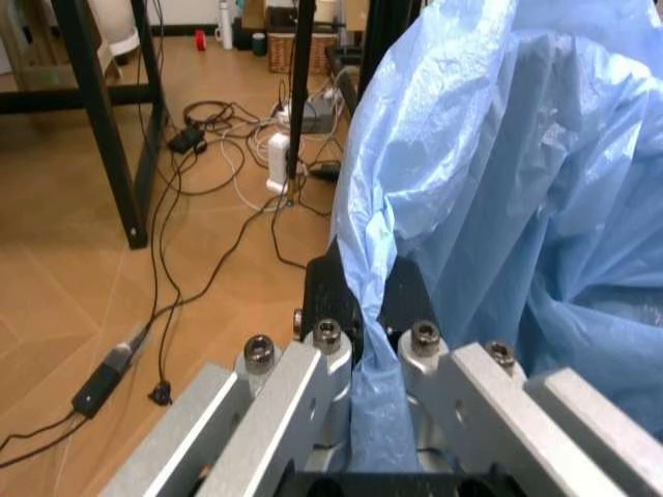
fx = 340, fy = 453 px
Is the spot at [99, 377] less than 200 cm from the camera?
Yes
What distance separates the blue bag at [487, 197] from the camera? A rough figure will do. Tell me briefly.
Estimated at 15 cm.
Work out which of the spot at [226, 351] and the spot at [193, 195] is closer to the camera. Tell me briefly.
The closer one is the spot at [226, 351].
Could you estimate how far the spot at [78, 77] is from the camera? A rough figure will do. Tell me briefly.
Estimated at 82 cm.
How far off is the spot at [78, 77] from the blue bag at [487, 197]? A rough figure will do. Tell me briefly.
Best guess: 101 cm.
